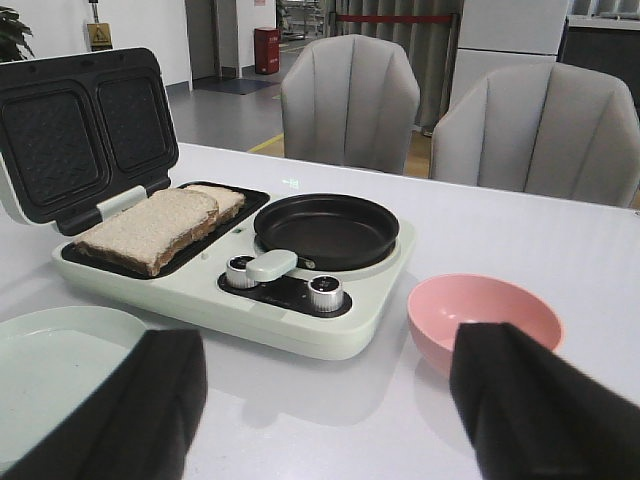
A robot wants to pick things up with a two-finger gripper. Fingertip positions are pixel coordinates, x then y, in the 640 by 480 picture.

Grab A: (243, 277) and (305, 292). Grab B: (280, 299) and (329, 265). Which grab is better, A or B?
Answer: A

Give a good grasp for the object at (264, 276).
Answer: [[243, 273], [307, 296]]

